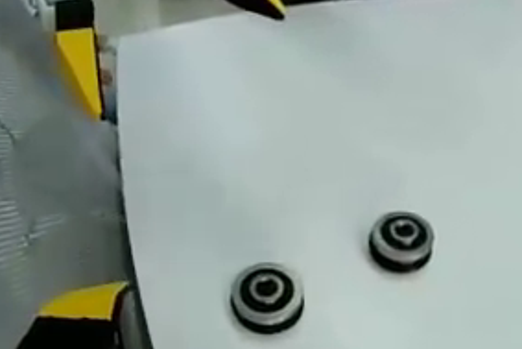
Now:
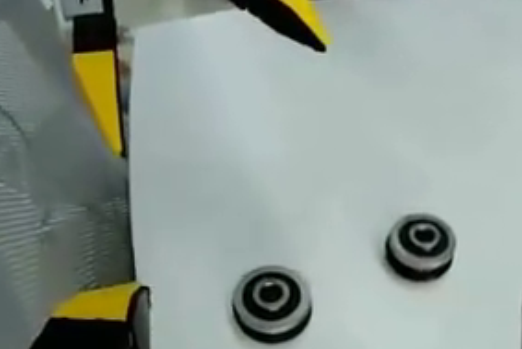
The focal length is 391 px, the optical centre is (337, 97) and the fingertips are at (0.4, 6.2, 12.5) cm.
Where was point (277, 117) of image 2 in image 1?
[259, 120]
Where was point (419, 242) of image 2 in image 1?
[400, 237]
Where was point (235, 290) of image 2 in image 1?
[232, 285]
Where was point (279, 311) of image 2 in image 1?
[274, 303]
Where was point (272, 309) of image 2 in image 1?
[267, 302]
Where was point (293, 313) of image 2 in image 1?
[287, 305]
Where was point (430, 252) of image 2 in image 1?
[410, 245]
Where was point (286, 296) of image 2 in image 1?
[281, 290]
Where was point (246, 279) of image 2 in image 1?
[242, 275]
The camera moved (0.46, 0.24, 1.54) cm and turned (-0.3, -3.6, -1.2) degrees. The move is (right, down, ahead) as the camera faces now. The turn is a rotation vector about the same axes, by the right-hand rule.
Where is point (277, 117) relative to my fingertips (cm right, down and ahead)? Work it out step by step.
Match in image 1: (259, 120)
Lens distortion: small
Corrected for the turn = (259, 120) rotated by (0.3, 3.6, 1.2) degrees = (284, 116)
Shift in x = 284 - 277 = 7 px, too small to triangulate
Depth by eye ≈ 36.0 cm
Right of the camera = (x - centre x) * depth / focal length = (277 - 337) * 36.0 / 391 = -5.5 cm
Down from the camera = (y - centre y) * depth / focal length = (117 - 97) * 36.0 / 391 = 1.8 cm
From the fingertips = (right, down, depth) - fingertips = (-5.5, 1.8, 36.0) - (0.4, 6.2, 12.5) = (-5.9, -4.4, 23.5) cm
Between the fingers? no
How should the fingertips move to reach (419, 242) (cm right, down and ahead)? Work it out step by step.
Match in image 1: (400, 237)
Lens distortion: too large to triangulate
Depth by eye ≈ 21.5 cm
Right of the camera ≈ 4.8 cm
Down from the camera ≈ 8.5 cm
From the fingertips = (right, down, depth) - fingertips = (4.8, 8.5, 21.5) - (0.4, 6.2, 12.5) = (4.4, 2.3, 9.0) cm
Between the fingers? no
